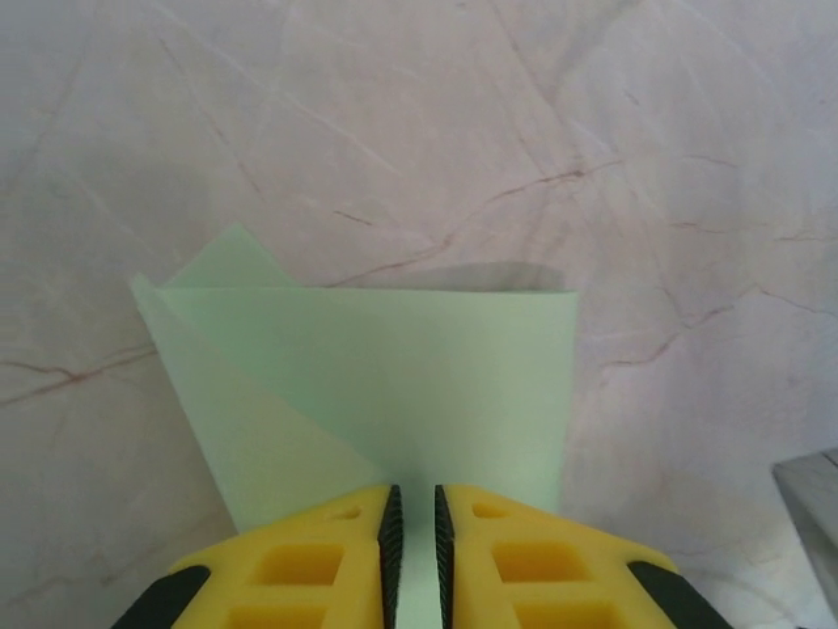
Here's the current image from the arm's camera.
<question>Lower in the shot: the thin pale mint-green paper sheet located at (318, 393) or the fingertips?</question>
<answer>the fingertips</answer>
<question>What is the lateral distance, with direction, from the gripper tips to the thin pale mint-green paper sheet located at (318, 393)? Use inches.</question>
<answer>left 0.6 in</answer>
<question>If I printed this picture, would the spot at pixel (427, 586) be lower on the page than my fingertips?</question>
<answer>yes</answer>
